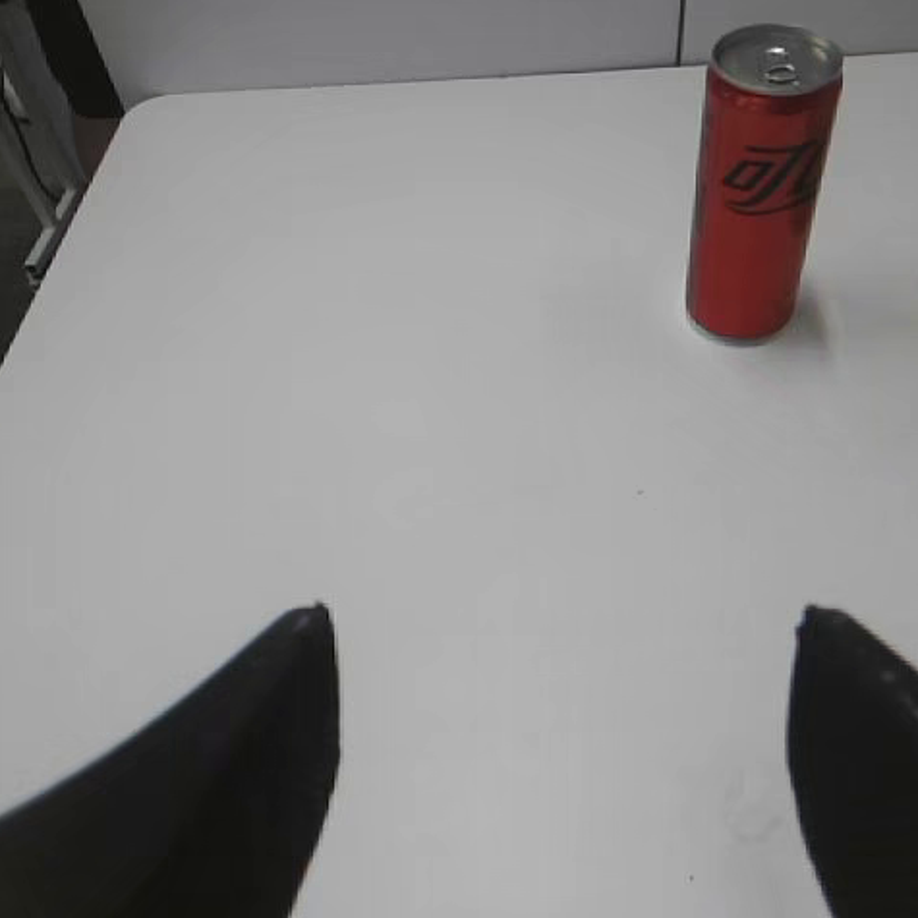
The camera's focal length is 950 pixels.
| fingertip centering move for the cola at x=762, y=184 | right by 9.2 centimeters / up by 2.4 centimeters |
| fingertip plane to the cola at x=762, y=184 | 32.4 centimeters |
